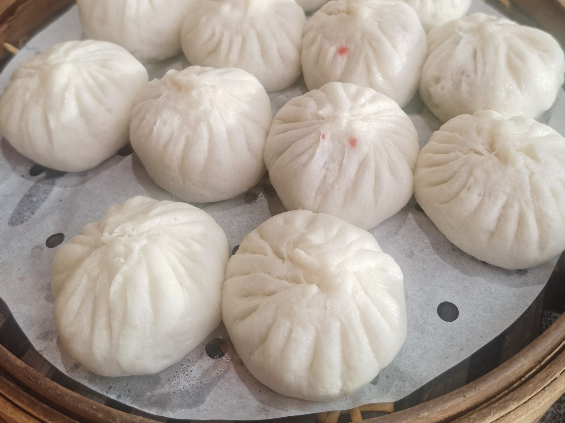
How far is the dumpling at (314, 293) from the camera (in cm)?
25.2
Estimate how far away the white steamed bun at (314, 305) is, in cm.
25.2
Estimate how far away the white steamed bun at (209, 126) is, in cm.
31.2
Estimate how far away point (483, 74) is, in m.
0.316
